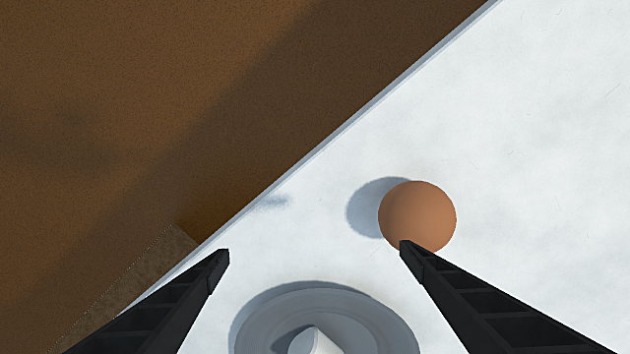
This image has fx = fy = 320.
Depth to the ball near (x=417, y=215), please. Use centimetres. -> 21.6 cm
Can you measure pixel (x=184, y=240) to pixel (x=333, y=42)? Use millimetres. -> 760 mm
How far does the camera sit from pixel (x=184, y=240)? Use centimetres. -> 103.9 cm
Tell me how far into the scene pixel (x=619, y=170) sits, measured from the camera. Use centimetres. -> 25.0 cm
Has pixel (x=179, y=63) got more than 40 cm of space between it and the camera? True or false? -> true
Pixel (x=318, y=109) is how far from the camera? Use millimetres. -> 894 mm
